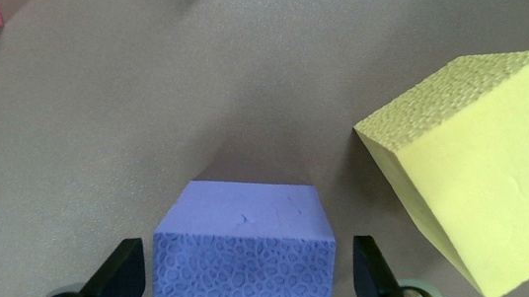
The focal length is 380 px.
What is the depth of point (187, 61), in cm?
17.6
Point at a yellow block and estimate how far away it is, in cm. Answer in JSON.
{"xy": [481, 149], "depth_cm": 11.9}
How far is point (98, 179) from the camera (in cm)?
18.2
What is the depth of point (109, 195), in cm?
18.2
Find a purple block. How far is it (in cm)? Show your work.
Position in the image: (244, 251)
Edges: (153, 261), (333, 261)
Span in pixels = 333 − 153 = 180 px
Physical span ≈ 5.9 cm
Distance = focal length × physical span / span in pixels = 380 × 5.9 / 180 = 12.5 cm
